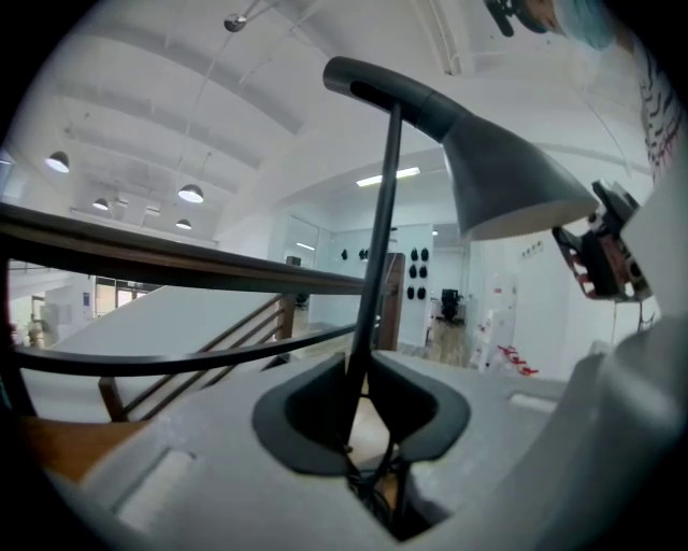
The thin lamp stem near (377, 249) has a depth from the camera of 11.5 cm.
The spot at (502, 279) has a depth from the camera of 161.2 cm.
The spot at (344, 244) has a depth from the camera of 432.0 cm.
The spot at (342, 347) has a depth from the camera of 261.2 cm.
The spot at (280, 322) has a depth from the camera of 205.5 cm.
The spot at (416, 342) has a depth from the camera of 298.1 cm.
